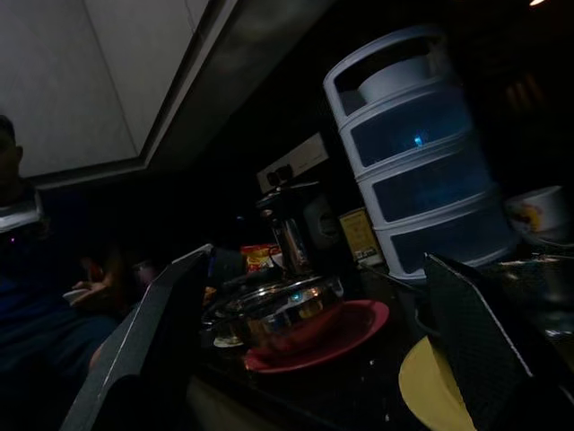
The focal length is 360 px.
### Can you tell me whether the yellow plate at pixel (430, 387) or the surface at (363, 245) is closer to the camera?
yellow plate at pixel (430, 387)

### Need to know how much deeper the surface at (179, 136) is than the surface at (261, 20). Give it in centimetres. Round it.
50

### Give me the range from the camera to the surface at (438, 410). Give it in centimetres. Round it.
26

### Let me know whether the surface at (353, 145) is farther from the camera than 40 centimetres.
yes

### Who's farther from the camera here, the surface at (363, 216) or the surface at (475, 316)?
surface at (363, 216)

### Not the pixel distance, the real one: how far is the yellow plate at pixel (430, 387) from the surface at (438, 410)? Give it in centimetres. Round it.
3

